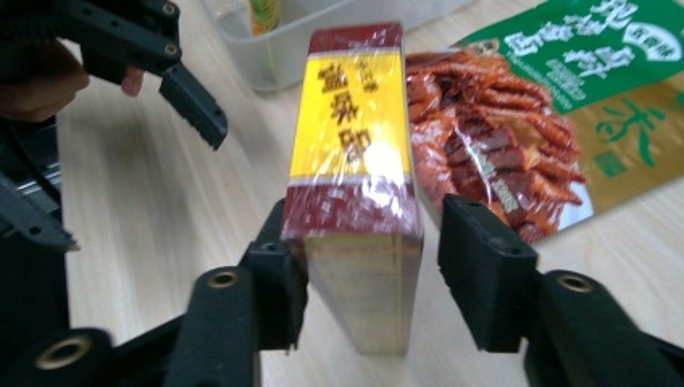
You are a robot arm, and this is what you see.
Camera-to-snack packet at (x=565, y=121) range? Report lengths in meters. 0.203 metres
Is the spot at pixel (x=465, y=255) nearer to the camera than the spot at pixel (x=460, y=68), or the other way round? the spot at pixel (x=465, y=255)
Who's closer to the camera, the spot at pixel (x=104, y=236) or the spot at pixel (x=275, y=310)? the spot at pixel (x=275, y=310)
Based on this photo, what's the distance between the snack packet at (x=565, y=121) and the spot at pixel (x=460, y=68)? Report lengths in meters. 0.073 metres
